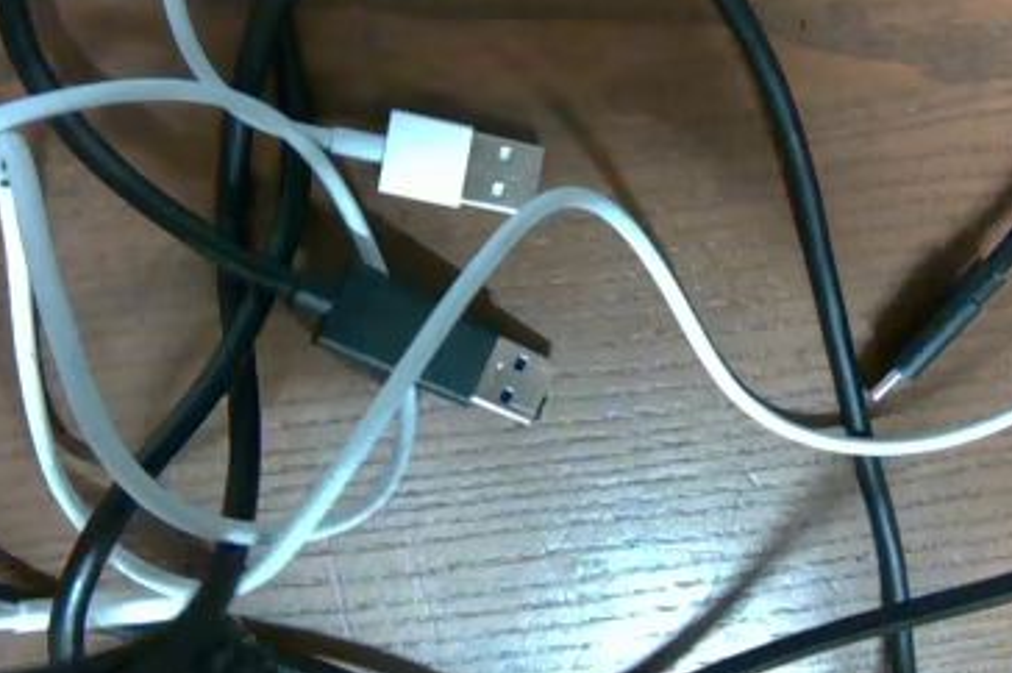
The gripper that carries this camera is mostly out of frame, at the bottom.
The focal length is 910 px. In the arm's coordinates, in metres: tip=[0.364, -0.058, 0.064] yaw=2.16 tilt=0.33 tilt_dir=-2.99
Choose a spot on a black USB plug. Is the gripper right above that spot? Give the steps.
Black USB plug: pixel (487, 371)
Spot straight below the gripper: (578, 466)
Error right in the image ~ -0.016 m
Error up in the image ~ 0.019 m
Image right, in the arm's axes = (cos(yaw), sin(yaw)) = (cos(2.16), sin(2.16)) = (-0.556, 0.831)
Image up, in the arm's axes = (-sin(yaw), cos(yaw)) = (-0.831, -0.556)
Move = error right * image right + error up * image up = -0.016 * (-0.556, 0.831) + 0.019 * (-0.831, -0.556) = (-0.007, -0.024) m
Goal = tip + move = (0.364, -0.058) + (-0.007, -0.024) = (0.357, -0.082) m
Distance to move = sqrt((-0.007)**2 + (-0.024)**2) = 0.025 m
Lined up (within 0.02 m)? 0.025 >= 0.02, so no
